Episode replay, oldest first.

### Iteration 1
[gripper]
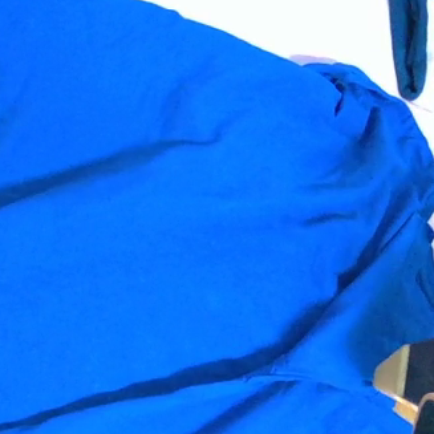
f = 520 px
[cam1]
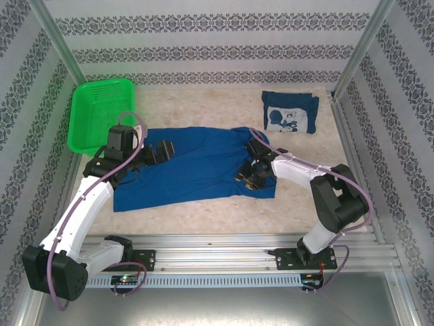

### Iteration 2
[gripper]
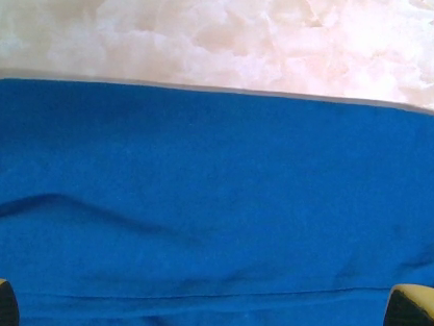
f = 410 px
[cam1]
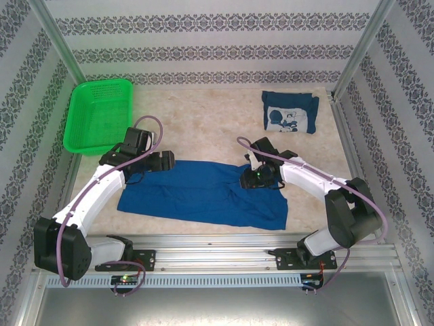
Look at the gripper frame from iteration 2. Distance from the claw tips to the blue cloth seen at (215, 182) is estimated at 142 millimeters.
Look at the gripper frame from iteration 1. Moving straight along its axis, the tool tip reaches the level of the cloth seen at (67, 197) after 219 millimeters.
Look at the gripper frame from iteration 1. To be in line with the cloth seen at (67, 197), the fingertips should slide 52 millimeters left.
